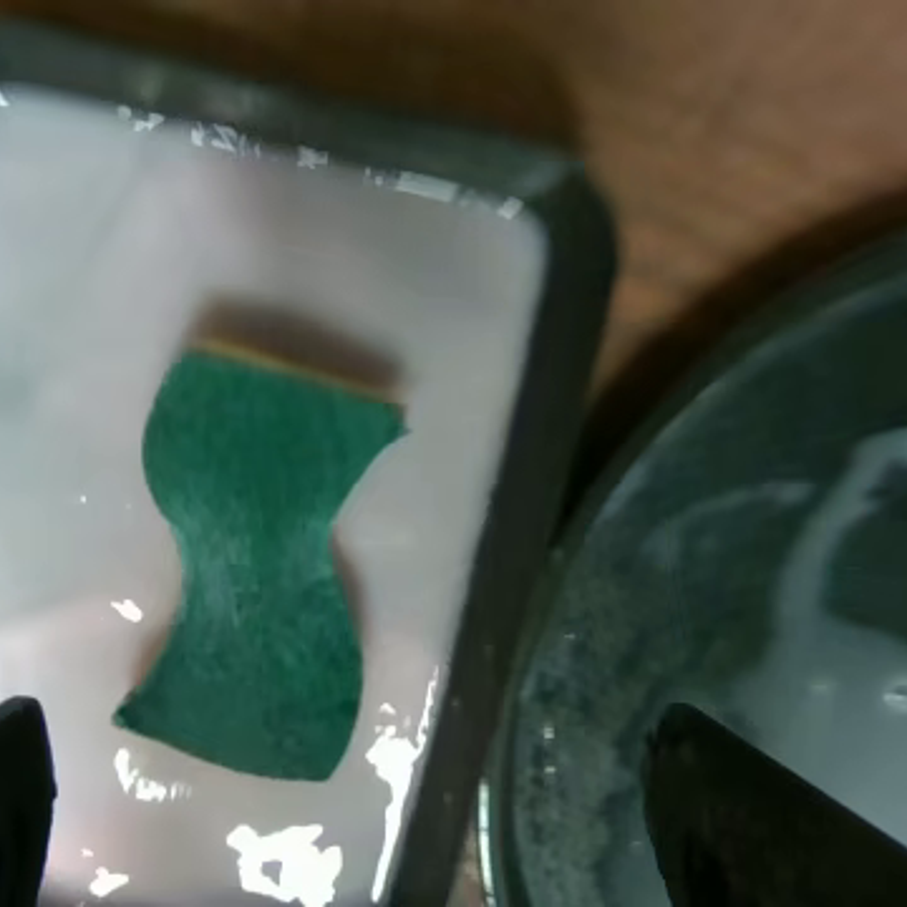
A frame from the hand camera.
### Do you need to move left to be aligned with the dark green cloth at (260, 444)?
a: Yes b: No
a

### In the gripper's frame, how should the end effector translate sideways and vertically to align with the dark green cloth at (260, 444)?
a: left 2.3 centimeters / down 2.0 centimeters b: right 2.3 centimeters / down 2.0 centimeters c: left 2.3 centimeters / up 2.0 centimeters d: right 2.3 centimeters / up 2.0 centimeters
a

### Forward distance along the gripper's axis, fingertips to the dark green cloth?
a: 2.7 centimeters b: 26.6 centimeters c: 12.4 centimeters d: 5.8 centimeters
c

